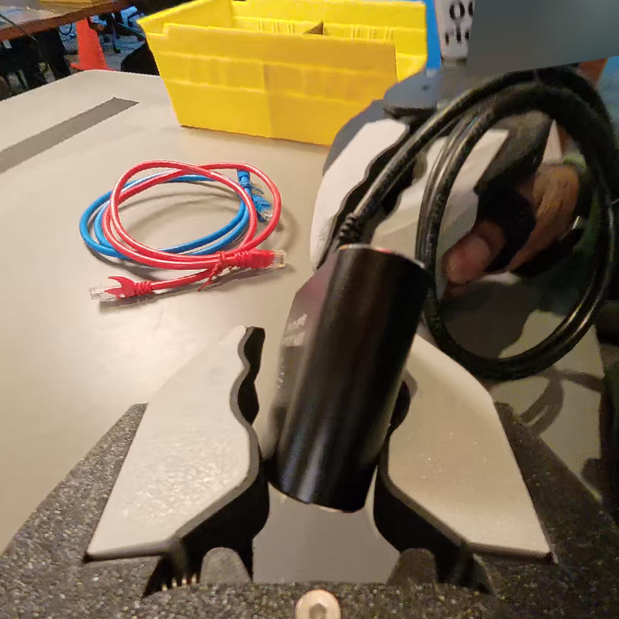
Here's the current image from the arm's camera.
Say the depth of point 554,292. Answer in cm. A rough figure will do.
Depth: 28 cm.
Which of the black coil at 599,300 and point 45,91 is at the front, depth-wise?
Going with the black coil at 599,300.
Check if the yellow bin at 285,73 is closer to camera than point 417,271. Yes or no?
no
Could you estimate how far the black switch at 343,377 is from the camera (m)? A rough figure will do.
Roughly 0.07 m.
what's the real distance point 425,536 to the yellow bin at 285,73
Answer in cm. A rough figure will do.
I get 47 cm.
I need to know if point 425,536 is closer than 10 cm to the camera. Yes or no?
yes
